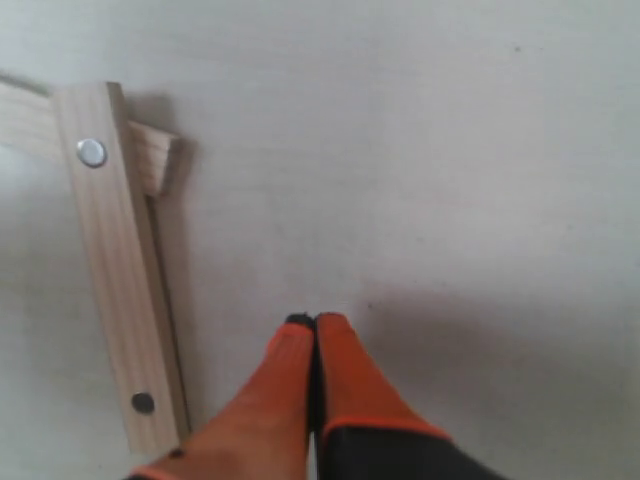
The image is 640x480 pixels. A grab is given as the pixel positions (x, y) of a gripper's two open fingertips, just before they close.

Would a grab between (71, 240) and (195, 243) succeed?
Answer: Yes

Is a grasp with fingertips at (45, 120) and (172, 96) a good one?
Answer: No

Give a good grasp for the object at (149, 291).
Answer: [[76, 278], [200, 267]]

